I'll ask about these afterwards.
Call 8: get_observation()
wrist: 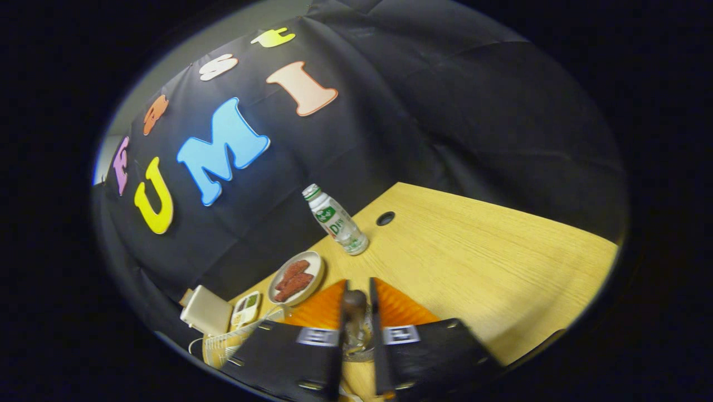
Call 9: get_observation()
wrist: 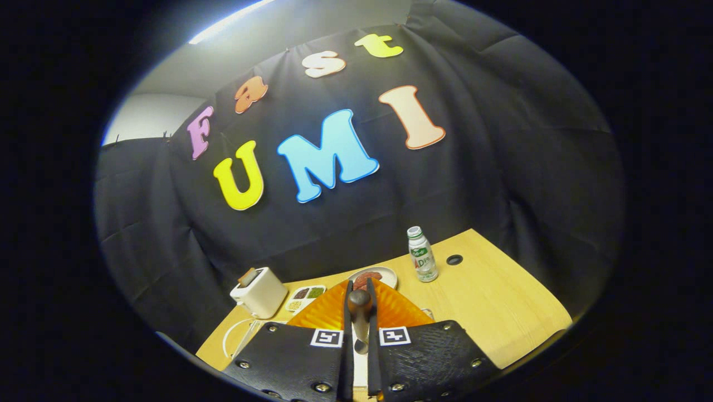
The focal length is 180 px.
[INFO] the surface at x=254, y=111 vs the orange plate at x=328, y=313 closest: the orange plate at x=328, y=313
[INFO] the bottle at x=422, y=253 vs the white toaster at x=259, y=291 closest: the bottle
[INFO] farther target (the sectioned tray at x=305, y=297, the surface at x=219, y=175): the surface at x=219, y=175
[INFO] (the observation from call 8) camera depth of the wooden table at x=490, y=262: 20 cm
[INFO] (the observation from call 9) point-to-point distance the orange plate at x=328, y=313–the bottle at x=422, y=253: 39 cm
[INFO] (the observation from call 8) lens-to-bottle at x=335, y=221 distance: 35 cm
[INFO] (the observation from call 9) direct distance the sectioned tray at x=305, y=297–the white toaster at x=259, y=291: 18 cm
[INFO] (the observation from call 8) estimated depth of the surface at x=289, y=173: 54 cm
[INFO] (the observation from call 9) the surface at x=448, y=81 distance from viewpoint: 51 cm
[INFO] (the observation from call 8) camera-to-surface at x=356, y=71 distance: 50 cm
